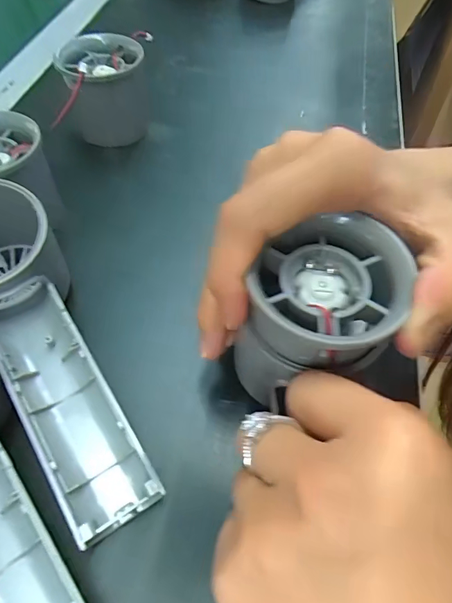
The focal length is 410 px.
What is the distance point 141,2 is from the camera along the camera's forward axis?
0.422 metres

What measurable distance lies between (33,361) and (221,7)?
433 millimetres

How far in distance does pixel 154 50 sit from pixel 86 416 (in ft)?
1.038

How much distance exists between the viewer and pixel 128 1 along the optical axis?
428mm

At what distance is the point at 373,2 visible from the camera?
0.433 metres

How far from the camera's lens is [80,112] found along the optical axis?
0.270 m

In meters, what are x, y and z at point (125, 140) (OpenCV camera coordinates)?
(-0.072, -0.116, 0.293)

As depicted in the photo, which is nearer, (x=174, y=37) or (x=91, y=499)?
(x=91, y=499)

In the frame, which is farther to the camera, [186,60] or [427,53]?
[427,53]

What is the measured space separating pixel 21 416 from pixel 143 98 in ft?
0.758

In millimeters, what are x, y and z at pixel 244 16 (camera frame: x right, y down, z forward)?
(19, -302, 434)

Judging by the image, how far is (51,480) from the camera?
151 millimetres

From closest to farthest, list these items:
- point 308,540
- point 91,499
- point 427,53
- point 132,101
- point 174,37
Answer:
point 308,540 < point 91,499 < point 132,101 < point 174,37 < point 427,53

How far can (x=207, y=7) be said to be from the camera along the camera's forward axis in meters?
0.433

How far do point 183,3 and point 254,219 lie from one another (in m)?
0.420

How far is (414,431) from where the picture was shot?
0.092 m

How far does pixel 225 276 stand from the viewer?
129mm

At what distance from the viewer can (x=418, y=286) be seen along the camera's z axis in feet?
0.412

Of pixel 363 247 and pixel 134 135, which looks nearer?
pixel 363 247

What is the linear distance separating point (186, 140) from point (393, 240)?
0.219 metres

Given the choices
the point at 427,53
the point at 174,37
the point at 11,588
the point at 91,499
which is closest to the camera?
the point at 11,588

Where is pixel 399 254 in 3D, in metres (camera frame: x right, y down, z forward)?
(0.060, -0.016, 0.141)

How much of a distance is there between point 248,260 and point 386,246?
0.173 feet
